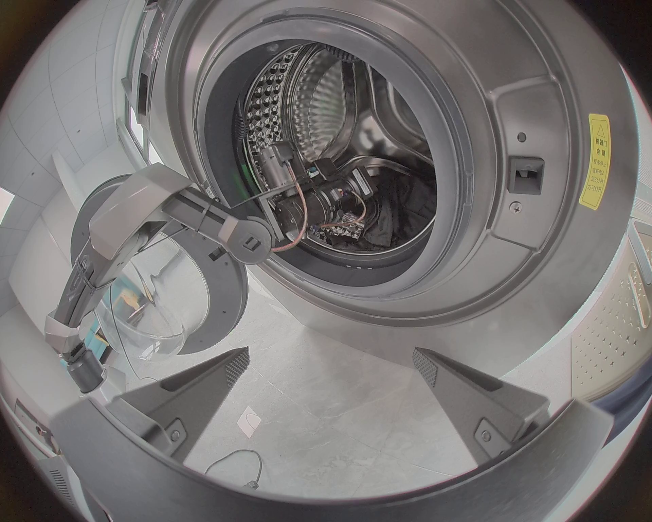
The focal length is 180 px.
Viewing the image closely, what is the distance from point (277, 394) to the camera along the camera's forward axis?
0.461m

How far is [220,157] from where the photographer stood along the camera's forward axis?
8.14 inches

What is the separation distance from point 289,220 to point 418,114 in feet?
0.564

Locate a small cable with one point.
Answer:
(260, 467)

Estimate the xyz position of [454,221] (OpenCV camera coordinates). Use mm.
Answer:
(87, -26, 102)

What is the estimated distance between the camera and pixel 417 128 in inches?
10.36

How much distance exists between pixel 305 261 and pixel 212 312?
0.819 ft

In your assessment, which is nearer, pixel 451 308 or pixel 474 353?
pixel 451 308

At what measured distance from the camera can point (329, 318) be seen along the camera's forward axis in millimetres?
378

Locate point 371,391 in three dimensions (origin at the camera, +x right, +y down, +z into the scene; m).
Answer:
(0.115, 0.338, 0.381)

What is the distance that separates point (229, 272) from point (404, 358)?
418 mm

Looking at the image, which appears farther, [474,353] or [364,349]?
[364,349]

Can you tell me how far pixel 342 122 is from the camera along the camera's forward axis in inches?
12.84

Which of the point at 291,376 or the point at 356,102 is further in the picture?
the point at 291,376

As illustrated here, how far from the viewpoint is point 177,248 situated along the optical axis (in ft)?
0.856

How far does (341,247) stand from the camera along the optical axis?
32.4 centimetres

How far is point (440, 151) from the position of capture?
0.078 metres

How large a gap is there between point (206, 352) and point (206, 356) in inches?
0.75
